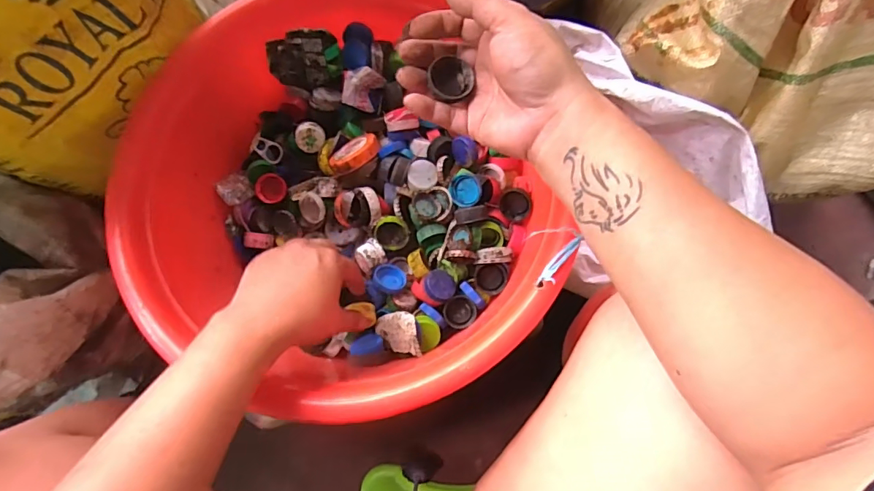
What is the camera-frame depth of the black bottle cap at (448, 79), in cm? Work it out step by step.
Edge pixels: (427, 79), (475, 79)
True span parallel to the image plane ~ 3.3 cm
Apparent span = 475 - 427 = 48 px
Focal length ~ 470 px
Distance = focal length * true span / apparent span = 470 * 3.3 / 48 = 32.3 cm
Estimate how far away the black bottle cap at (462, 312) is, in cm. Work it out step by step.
Edge pixels: (447, 324), (473, 303)
True span parallel to the image plane ~ 3.2 cm
Apparent span = sqrt((473 - 447)**2 + (324 - 303)**2) = 33 px
Distance = focal length * true span / apparent span = 470 * 3.2 / 33 = 45.6 cm
